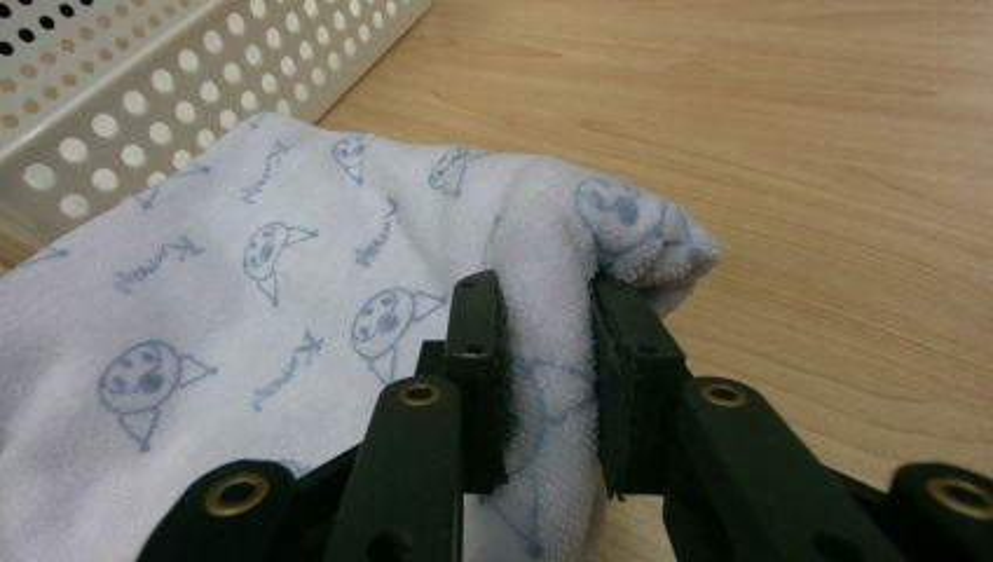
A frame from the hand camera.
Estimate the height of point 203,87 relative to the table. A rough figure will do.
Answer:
around 0.06 meters
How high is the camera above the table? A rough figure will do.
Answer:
around 0.16 meters
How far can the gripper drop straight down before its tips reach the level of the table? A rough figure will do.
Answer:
around 0.07 meters
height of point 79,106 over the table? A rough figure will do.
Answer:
around 0.08 meters
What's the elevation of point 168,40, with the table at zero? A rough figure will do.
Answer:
around 0.08 meters
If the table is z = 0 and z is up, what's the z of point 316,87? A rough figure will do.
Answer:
around 0.02 meters
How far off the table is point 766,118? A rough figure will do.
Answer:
around 0.00 meters
